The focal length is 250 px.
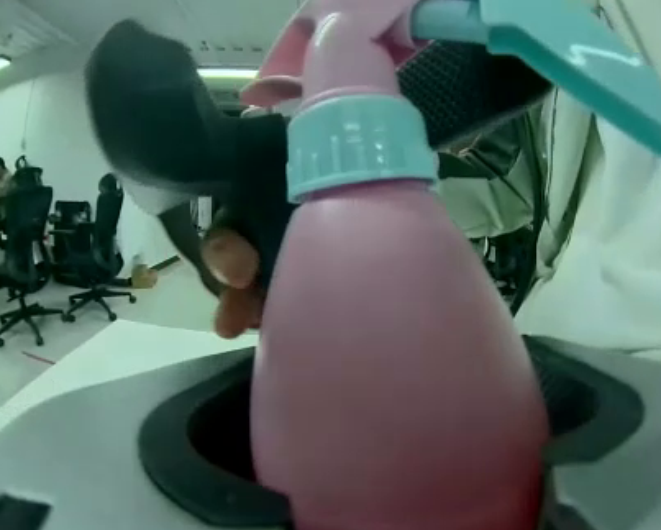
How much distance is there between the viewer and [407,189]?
0.057 meters

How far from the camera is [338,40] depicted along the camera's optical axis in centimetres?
5.4

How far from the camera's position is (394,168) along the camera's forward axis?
0.055m

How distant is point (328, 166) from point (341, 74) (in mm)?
26

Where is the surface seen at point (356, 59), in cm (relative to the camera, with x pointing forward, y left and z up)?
(5.3, -0.4, 5.5)

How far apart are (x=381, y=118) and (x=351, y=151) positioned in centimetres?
1.1

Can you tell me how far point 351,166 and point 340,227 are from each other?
0.049ft

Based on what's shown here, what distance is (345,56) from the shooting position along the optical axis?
54 mm

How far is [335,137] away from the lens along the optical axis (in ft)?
0.182

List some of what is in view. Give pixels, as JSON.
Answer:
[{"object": "pink spray bottle", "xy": [394, 328]}]

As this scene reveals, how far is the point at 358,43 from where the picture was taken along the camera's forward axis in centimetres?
5.2

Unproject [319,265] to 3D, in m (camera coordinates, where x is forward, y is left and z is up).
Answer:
(0.059, 0.003, 0.000)

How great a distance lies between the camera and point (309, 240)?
0.062m

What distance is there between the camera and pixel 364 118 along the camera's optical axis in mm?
52

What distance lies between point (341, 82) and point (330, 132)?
0.015 m
